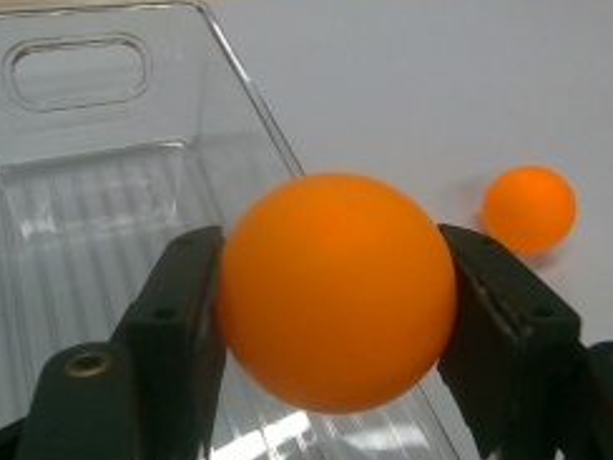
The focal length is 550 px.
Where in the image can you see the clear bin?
(59,247)

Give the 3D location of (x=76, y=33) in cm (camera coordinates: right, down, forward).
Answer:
(-8.6, -7.3, 19.9)

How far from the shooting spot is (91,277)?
20.6 cm

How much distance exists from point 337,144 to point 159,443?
226 millimetres

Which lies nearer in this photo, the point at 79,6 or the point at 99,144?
the point at 79,6

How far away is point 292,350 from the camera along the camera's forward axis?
71mm

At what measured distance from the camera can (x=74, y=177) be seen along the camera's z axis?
0.232 metres

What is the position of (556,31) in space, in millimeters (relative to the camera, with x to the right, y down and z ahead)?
(178, -141, 398)

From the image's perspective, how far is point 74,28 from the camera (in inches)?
7.77

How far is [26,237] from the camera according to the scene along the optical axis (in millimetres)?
210

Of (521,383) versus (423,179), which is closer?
(521,383)

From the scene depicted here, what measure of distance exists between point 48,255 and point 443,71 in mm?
250

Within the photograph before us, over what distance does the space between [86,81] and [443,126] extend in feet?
0.614

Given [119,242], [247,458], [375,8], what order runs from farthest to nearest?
[375,8] → [119,242] → [247,458]

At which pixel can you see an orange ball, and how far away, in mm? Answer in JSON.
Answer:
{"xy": [337, 290], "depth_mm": 69}

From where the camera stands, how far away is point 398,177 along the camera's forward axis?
10.83 inches

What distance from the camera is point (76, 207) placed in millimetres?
223

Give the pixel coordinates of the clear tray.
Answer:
(69, 187)

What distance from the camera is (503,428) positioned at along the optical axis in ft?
0.215

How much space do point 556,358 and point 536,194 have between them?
0.627 feet
